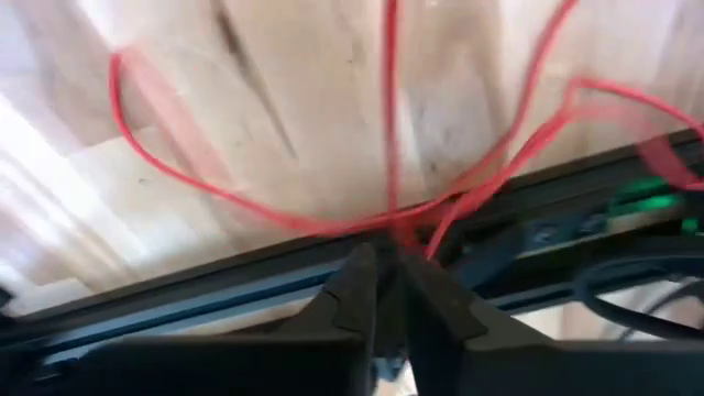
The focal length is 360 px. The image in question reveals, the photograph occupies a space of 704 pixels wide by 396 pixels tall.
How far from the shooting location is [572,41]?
0.12 metres

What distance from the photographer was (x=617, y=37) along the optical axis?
12.0 centimetres

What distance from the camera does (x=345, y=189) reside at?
15.3 cm

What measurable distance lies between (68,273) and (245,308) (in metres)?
0.09

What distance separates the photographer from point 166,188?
0.15 m

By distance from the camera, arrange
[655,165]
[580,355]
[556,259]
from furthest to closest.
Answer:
[556,259]
[655,165]
[580,355]

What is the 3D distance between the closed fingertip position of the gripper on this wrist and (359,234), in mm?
55

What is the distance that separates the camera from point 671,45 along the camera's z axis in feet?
0.40

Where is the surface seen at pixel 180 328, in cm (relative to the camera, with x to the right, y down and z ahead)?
(-8.9, 6.6, 18.2)

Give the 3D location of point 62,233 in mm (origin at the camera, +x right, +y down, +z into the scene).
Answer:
(-130, 15, 157)

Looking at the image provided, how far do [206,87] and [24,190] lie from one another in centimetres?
9.1

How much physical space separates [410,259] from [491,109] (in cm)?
7.3

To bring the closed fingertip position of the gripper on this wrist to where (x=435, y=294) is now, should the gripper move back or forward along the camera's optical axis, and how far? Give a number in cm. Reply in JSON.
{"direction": "back", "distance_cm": 3.5}

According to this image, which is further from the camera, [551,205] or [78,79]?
[551,205]

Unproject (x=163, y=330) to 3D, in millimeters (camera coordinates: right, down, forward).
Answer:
(-98, 67, 182)

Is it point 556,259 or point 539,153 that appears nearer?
point 539,153

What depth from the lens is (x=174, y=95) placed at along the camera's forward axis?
124 millimetres

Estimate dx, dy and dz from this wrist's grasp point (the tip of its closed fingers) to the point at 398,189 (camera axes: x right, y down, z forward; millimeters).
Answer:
(9, -23, 45)

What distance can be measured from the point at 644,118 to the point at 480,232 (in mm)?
77

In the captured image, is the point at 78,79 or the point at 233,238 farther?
the point at 233,238

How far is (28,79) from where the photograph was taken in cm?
11.7

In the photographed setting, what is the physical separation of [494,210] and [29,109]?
7.05 inches

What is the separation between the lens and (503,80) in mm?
127

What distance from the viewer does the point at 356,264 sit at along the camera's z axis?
0.296 feet

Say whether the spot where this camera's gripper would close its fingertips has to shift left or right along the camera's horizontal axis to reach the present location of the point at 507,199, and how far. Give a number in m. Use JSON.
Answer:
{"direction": "right", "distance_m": 0.055}

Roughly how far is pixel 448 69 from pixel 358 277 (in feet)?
0.27

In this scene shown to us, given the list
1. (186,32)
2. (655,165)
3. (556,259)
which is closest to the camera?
(186,32)
